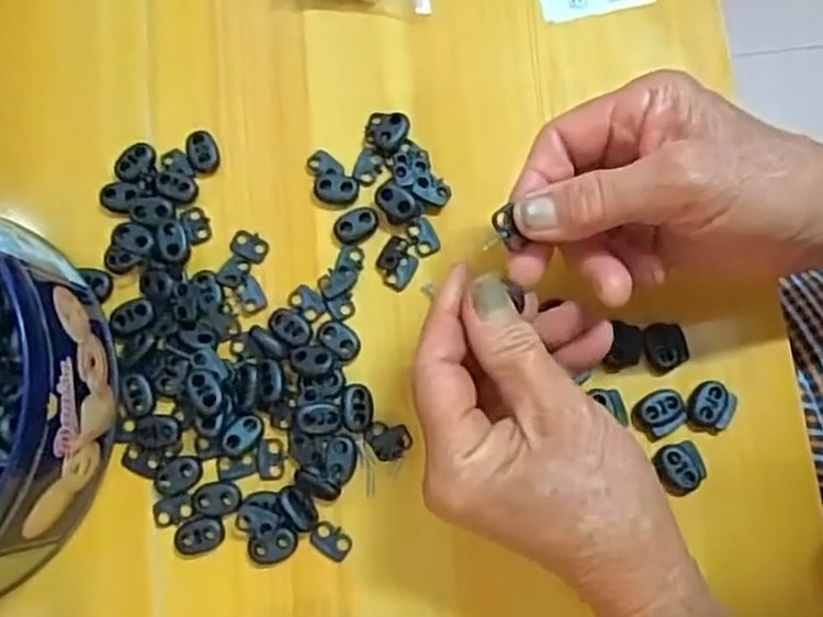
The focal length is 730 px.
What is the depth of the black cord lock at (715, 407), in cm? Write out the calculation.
Edges: (712, 380), (712, 434)
True size ≈ 2.4 cm
Size in pixels = 434 - 380 = 54 px
Distance from the camera = focal length * true size / size in pixels = 730 * 2.4 / 54 = 32.4 cm
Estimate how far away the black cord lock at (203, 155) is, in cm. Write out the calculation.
Edges: (202, 130), (202, 174)
True size ≈ 2.2 cm
Size in pixels = 174 - 130 = 44 px
Distance from the camera = focal length * true size / size in pixels = 730 * 2.2 / 44 = 36.5 cm
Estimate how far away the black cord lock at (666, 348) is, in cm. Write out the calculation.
Edges: (663, 322), (663, 374)
True size ≈ 2.4 cm
Size in pixels = 374 - 322 = 52 px
Distance from the camera = focal length * true size / size in pixels = 730 * 2.4 / 52 = 33.7 cm
